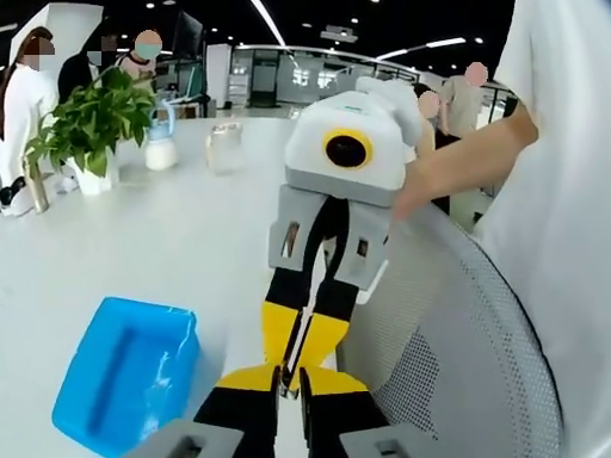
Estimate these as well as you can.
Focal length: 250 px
Comparing how far point (x=185, y=375) and point (x=255, y=101) are from the camera, the farther is point (x=255, y=101).
distance from point (x=147, y=351) to point (x=353, y=381) is roughly 10.0 inches
Measured in 3D, the distance from point (x=340, y=119) to point (x=185, y=375) is 9.9 inches.
In this photo, of point (x=353, y=381) and point (x=451, y=291), the more distant one is point (x=451, y=291).
Comparing point (x=340, y=119) with point (x=147, y=351), the nearer to the camera is point (x=340, y=119).
Going straight from point (x=255, y=101) to point (x=451, y=291) covers 247.8 inches.
Point (x=288, y=158) appears at a camera distance of 6.3 inches.
